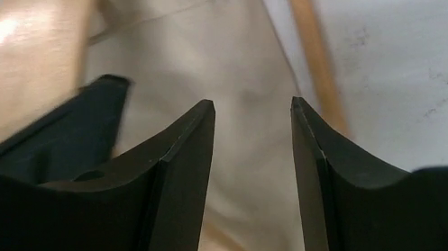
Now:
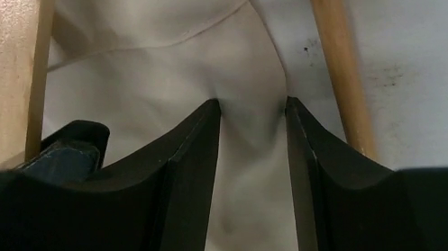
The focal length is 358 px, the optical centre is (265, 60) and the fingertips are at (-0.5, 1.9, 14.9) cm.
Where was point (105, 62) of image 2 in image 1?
[136, 34]
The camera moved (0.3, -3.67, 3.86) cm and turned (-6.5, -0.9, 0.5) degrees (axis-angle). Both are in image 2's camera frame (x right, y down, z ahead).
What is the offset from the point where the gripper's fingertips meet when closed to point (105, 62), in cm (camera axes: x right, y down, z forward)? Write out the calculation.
In image 1: (136, 34)
Lens distortion: small
Without the rotation = (136, 34) rotated by (6.5, 0.9, -0.5) degrees = (140, -6)
Shift in y = -6 - 62 = -68 px
Pixels from centre = -6 - 60 = -66 px
Depth = (focal length * move down - pixels from centre * move ahead) / shift = (358 * (-3.67) - (-66) * 3.86) / (-68) = (-1313.86 - (-254.76)) / (-68) = -1059.1 / (-68) = 15.6 cm
Right of the camera = (x - centre x) * depth / focal length = (105 - 265) * 15.6 / 358 = -7.0 cm
Down from the camera = (y - centre y) * depth / focal length = (62 - 60) * 15.6 / 358 = 0.1 cm
From the fingertips = (right, down, depth) - fingertips = (-7.0, 0.1, 15.6) - (-0.5, 1.9, 14.9) = (-6.5, -1.8, 0.7) cm
Between the fingers? no
